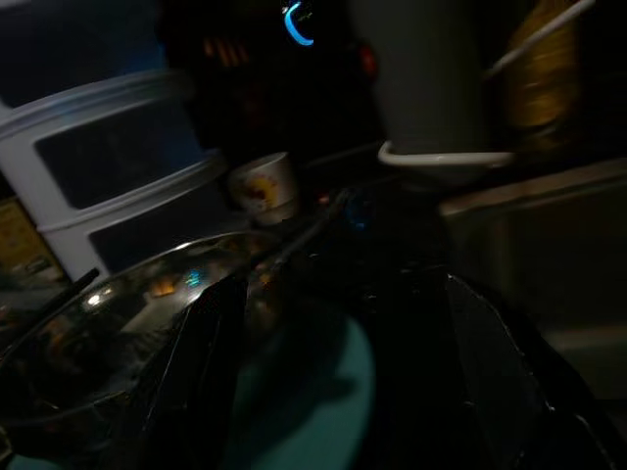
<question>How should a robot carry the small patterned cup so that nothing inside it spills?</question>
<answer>Keep it upright and level.</answer>
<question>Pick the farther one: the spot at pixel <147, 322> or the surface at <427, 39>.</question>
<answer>surface at <427, 39></answer>
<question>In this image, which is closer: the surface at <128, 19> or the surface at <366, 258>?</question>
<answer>surface at <366, 258></answer>
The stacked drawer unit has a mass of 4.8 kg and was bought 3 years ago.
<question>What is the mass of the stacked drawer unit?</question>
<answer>The stacked drawer unit has a mass of 4.8 kg.</answer>
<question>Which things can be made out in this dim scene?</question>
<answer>There are stacked white drawers, a shiny metal bowl or pan, a patterned cup, a teal round surface, a grey container and the dark gripper fingers.</answer>
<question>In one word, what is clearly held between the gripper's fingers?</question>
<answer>Nothing</answer>
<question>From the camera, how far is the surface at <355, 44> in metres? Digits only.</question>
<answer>0.455</answer>
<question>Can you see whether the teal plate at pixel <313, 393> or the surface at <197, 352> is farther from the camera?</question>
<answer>teal plate at pixel <313, 393></answer>
